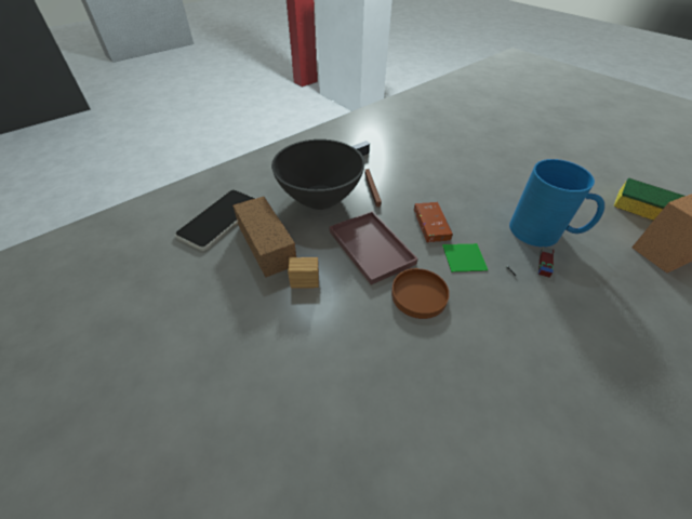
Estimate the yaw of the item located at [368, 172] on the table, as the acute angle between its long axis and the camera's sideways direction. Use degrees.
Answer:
81
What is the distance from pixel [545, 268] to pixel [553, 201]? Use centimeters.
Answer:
10.3
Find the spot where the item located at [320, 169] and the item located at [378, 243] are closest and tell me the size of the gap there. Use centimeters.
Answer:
3.5
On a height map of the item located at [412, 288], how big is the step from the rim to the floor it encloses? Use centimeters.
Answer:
1.1
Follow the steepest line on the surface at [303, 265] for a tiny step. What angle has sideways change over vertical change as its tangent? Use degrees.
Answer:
89
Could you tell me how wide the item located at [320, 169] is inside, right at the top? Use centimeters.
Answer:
15.6
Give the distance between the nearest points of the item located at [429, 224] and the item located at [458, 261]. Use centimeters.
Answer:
0.9
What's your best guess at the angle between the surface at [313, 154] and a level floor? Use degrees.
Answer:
65
